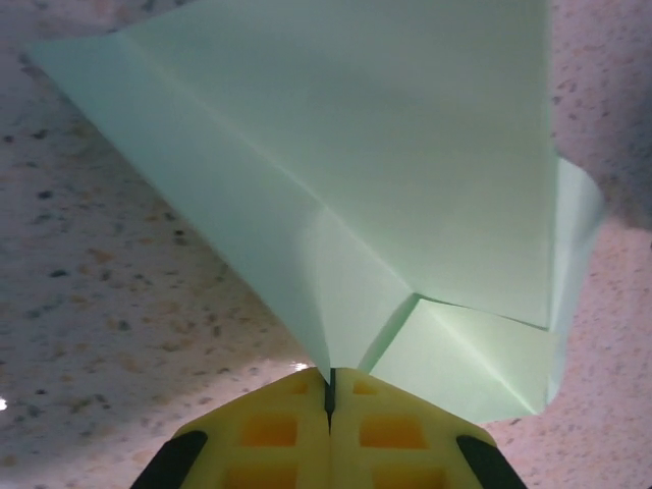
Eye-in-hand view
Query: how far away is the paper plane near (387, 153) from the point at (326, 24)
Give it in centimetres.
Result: 3.7 centimetres
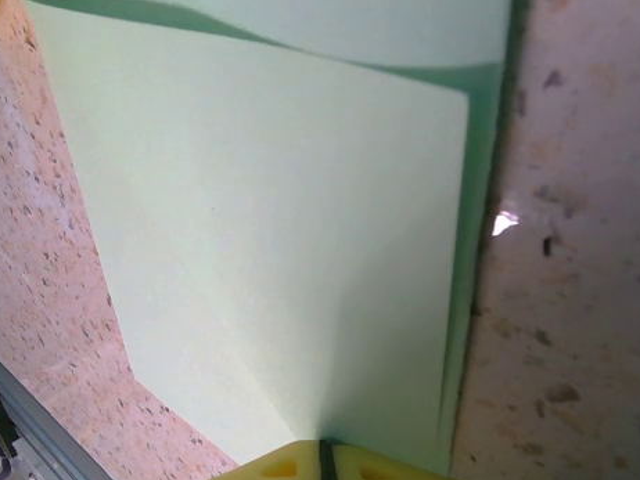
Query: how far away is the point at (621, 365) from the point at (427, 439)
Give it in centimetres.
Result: 3.1 centimetres
